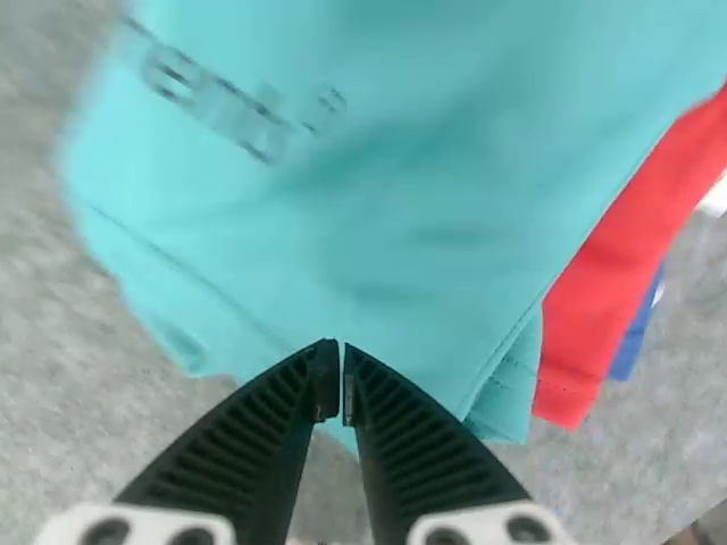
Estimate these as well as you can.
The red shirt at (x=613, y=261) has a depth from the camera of 15 centimetres.
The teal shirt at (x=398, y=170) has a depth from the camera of 15 centimetres.
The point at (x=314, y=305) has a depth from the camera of 15 centimetres.
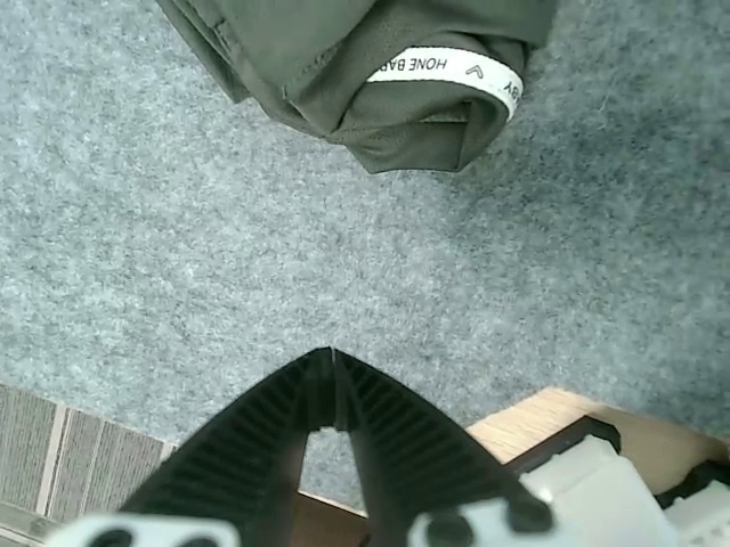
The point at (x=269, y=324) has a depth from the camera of 22 centimetres.
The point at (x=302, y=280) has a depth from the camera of 21 centimetres.
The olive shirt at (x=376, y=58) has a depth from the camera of 17 centimetres.
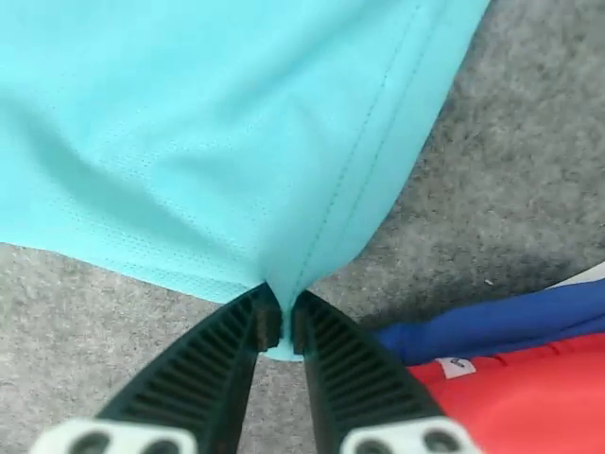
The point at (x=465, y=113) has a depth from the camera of 14 centimetres.
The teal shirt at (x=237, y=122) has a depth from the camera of 13 centimetres.
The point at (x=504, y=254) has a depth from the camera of 16 centimetres.
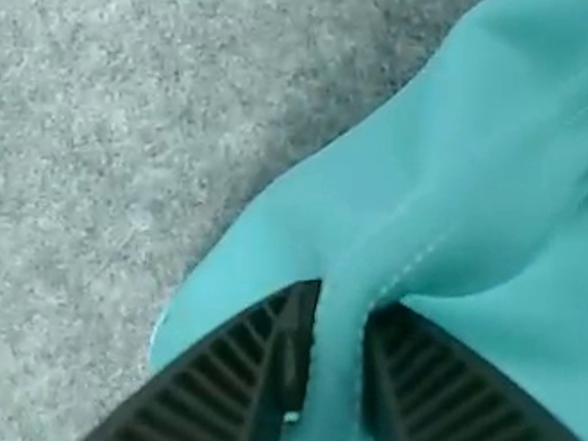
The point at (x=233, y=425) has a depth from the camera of 10 centimetres.
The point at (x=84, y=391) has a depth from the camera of 22 centimetres.
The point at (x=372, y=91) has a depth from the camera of 19 centimetres.
